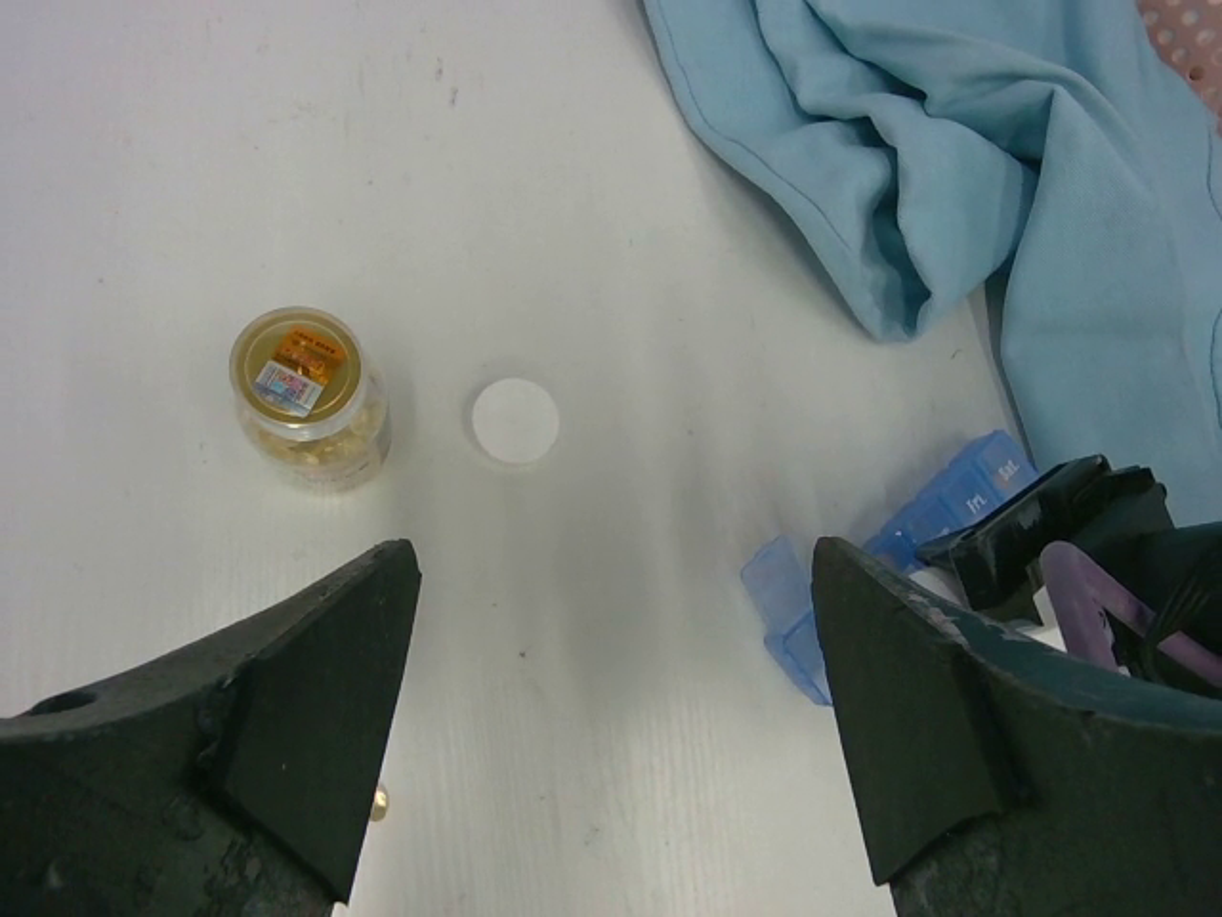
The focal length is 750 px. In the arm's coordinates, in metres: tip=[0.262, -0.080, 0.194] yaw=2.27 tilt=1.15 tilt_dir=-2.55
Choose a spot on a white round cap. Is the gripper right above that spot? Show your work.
White round cap: at (518, 419)
Going straight down, the gripper lands at: (511, 607)
Error right in the image ≈ -0.001 m
Error up in the image ≈ 0.083 m
Image right, in the arm's axes = (cos(yaw), sin(yaw)) = (cos(2.27), sin(2.27)) = (-0.644, 0.765)
Image up, in the arm's axes = (-sin(yaw), cos(yaw)) = (-0.765, -0.644)
Move = error right × image right + error up × image up = -0.001 × (-0.644, 0.765) + 0.083 × (-0.765, -0.644) = (-0.063, -0.054) m
Goal = tip + move = (0.262, -0.080) + (-0.063, -0.054) = (0.199, -0.134) m
Length of the move = √((-0.063)² + (-0.054)²) = 0.083 m
Lined up (within 0.02 m)? 0.083 ≥ 0.02, so no
